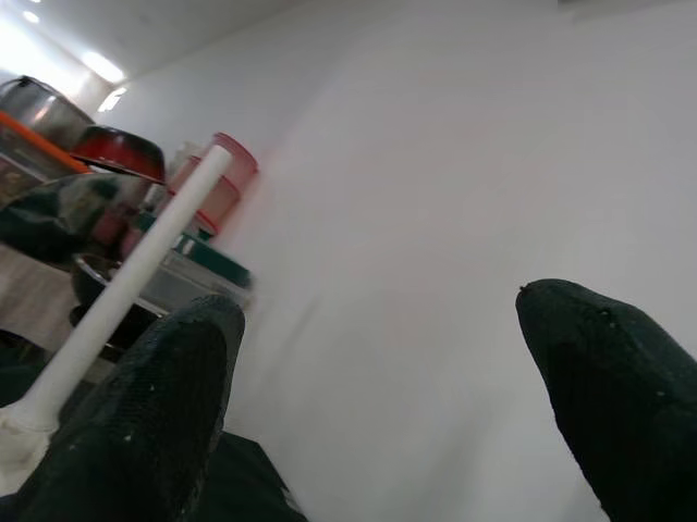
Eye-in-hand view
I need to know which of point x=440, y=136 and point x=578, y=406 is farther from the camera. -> point x=440, y=136
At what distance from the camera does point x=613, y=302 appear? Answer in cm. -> 7.4 cm
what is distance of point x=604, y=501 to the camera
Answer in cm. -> 7.2 cm
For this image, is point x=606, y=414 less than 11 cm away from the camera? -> yes
